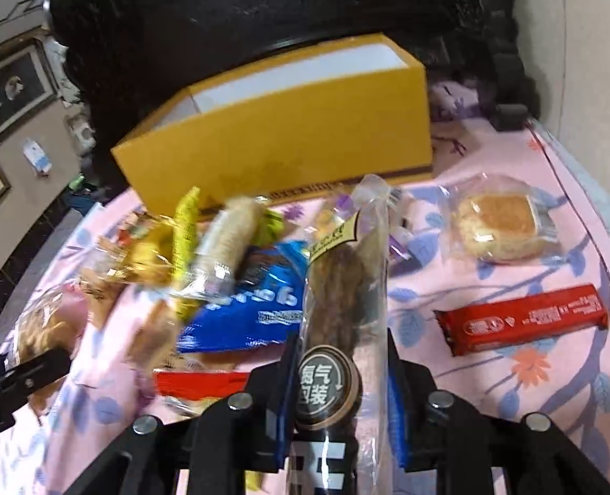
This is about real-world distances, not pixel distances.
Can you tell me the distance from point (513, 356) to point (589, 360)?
0.181 feet

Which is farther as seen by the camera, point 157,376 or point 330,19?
point 330,19

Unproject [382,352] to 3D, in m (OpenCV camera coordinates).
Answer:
(0.025, 0.034, 0.100)

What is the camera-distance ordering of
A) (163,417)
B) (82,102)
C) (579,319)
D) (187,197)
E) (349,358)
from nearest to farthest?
1. (349,358)
2. (579,319)
3. (163,417)
4. (187,197)
5. (82,102)

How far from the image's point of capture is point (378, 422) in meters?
0.086

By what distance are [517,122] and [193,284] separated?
16.05 inches

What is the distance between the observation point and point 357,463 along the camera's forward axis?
0.079 metres

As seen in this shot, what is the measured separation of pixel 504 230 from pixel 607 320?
100 millimetres

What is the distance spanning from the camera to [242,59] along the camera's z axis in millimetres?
508

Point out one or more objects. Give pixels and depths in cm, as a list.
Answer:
- red bar [522,319]: 15.9 cm
- long dark meat-stick packet [345,334]: 10.3 cm
- wrapped round cake [501,226]: 18.7 cm

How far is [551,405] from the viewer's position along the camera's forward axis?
0.417 feet

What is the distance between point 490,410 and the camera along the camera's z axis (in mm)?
142

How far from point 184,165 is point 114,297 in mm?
159

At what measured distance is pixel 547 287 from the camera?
0.181m

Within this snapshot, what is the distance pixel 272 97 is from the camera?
0.256 meters

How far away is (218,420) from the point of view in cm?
6.9

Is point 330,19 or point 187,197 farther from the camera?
point 330,19

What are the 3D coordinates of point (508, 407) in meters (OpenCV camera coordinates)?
(0.111, 0.089, 0.138)
